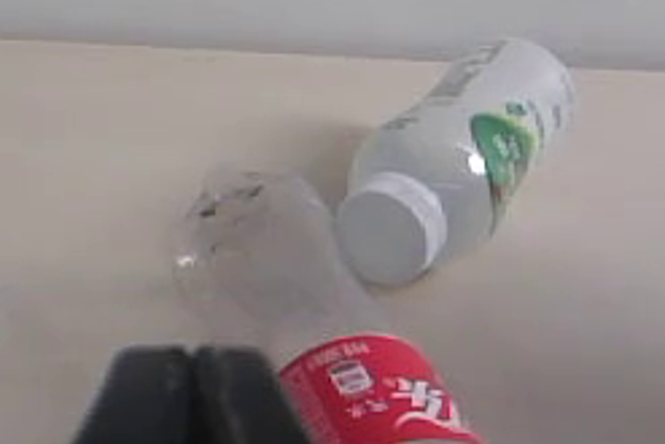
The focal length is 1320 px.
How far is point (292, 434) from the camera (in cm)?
9.9
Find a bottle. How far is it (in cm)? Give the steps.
Location: (437, 178)
Endpoints: (410, 111), (502, 217)
Apparent size = sqrt((502 - 410)^2 + (217 - 111)^2) = 140 px
Physical size: about 5.7 cm
Depth = focal length * physical size / apparent size = 1320 * 5.7 / 140 = 53.7 cm
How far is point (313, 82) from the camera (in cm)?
71.3
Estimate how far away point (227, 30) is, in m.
0.749
